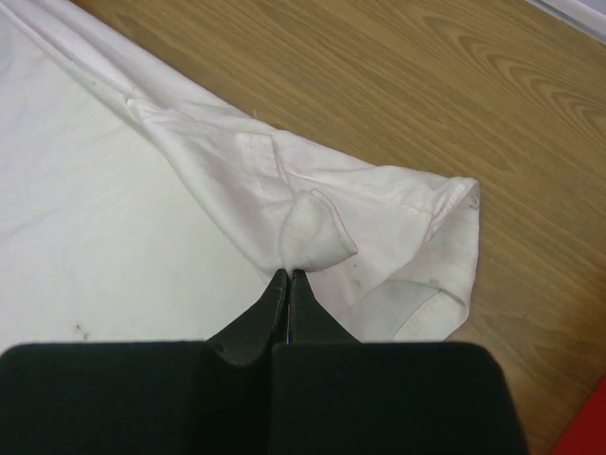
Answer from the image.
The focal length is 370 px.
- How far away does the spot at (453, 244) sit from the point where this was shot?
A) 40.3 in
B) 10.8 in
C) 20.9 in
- B
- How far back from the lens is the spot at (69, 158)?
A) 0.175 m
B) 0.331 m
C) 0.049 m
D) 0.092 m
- B
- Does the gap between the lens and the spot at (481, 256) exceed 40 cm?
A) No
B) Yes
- A
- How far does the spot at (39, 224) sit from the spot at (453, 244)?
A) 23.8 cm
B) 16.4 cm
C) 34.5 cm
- C
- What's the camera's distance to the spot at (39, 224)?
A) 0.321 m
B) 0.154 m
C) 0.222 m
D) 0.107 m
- A
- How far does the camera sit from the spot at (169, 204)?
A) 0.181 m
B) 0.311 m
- B
